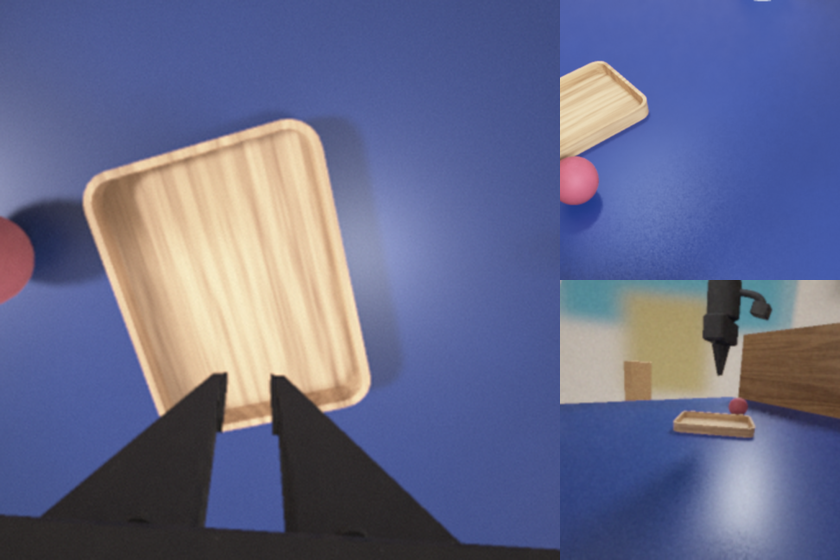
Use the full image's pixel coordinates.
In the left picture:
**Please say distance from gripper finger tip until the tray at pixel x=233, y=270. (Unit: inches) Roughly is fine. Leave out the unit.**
5

